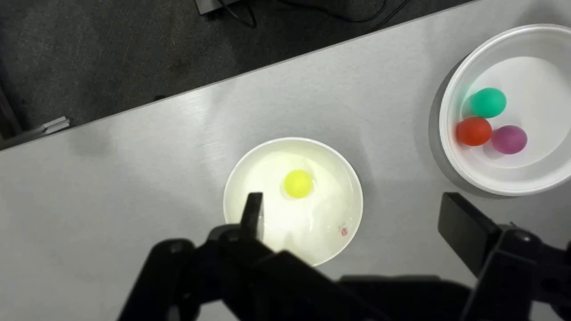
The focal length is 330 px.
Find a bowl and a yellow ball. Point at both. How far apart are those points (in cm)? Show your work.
Bowl: pixel (332, 178), depth ~ 45.8 cm
Yellow ball: pixel (297, 183), depth ~ 44.5 cm
Difference in the image plane ~ 5.0 cm
Depth difference = 45.8 - 44.5 = 1.3 cm
Distance = sqrt(difference in the image plane**2 + depth difference**2) = sqrt(5.0**2 + 1.3**2) = 5.2 cm
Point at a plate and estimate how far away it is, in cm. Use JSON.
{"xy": [537, 84], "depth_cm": 44.2}
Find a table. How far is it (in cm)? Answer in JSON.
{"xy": [111, 201], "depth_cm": 49.7}
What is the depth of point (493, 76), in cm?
44.1
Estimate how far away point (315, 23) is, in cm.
114.6
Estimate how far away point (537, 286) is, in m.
0.098
